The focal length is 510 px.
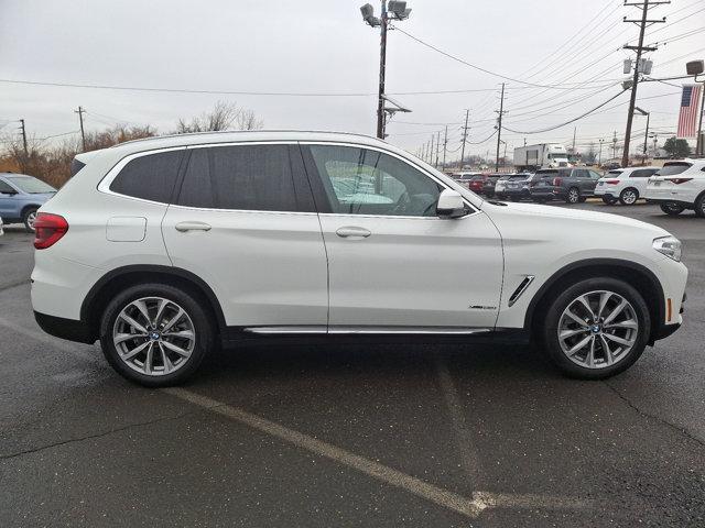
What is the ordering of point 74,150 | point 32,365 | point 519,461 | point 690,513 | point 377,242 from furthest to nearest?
point 74,150
point 32,365
point 377,242
point 519,461
point 690,513

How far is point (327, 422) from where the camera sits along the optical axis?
322cm

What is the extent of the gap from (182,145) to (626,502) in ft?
11.3

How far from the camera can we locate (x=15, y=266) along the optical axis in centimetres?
877

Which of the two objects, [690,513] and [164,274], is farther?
[164,274]

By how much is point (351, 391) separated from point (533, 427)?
1.24 meters

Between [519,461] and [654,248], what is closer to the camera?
[519,461]

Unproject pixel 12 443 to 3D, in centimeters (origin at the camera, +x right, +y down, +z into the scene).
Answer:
(-199, 106, 300)

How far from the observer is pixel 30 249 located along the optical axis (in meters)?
11.0

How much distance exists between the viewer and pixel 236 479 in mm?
2652

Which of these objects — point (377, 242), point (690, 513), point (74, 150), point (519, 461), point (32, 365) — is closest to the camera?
point (690, 513)

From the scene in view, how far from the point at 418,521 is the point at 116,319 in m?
2.46

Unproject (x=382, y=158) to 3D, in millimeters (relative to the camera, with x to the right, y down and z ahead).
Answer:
(219, -762, 3701)

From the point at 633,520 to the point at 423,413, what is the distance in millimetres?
1315

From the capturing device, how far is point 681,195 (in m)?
15.3

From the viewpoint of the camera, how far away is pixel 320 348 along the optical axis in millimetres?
4578

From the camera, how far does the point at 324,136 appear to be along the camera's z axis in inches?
147

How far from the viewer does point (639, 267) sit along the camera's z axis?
364cm

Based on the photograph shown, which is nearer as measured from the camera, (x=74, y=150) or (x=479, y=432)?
(x=479, y=432)

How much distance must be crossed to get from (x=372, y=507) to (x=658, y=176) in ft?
55.1

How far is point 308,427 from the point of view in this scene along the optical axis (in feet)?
10.4

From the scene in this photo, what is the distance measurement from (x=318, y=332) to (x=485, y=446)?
1.34 m

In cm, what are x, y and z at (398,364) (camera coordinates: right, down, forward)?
(37, 82, 418)
